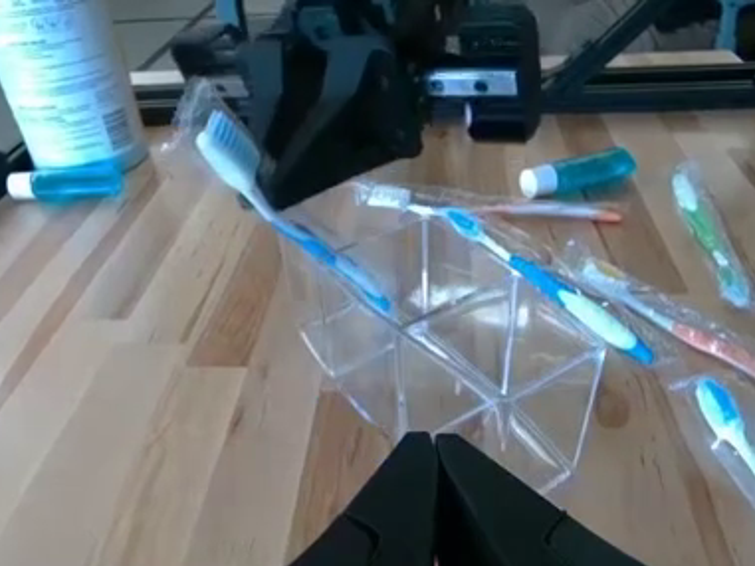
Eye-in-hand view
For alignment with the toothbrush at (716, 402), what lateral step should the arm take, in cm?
Estimate: 15.8 cm to the right.
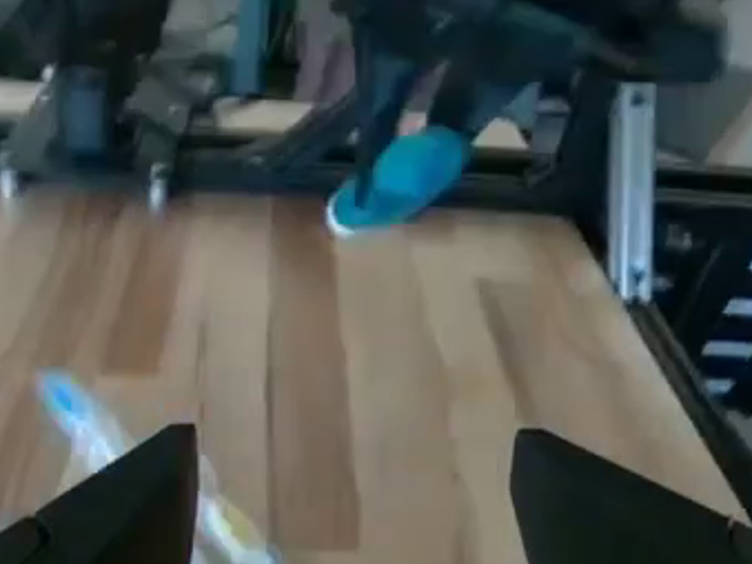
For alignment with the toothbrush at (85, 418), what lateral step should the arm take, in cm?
Estimate: 10.7 cm to the left.
